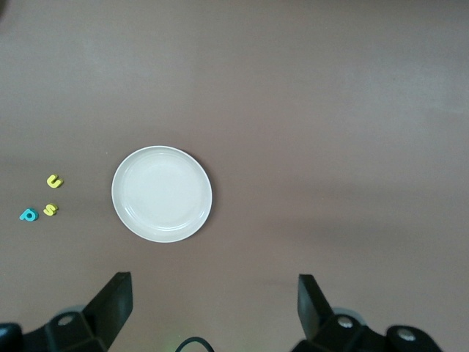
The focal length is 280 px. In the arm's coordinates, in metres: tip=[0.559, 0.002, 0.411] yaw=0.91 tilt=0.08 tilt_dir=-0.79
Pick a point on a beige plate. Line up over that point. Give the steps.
Beige plate: pixel (162, 193)
Where the gripper would land: (231, 166)
Error right in the picture ≈ -0.140 m
Error up in the picture ≈ -0.054 m
Picture right, in the arm's axes = (cos(yaw), sin(yaw)) = (cos(0.91), sin(0.91)) = (0.614, 0.790)
Picture up, in the arm's axes = (-sin(yaw), cos(yaw)) = (-0.790, 0.614)
Move = error right × picture right + error up × picture up = -0.140 × (0.614, 0.790) + (-0.054) × (-0.790, 0.614) = (-0.043, -0.144) m
Goal = tip + move = (0.559, 0.002) + (-0.043, -0.144) = (0.516, -0.142) m
Length of the move = √((-0.043)² + (-0.144)²) = 0.150 m
Lined up to begin with (within 0.02 m)? 0.150 ≥ 0.02, so no
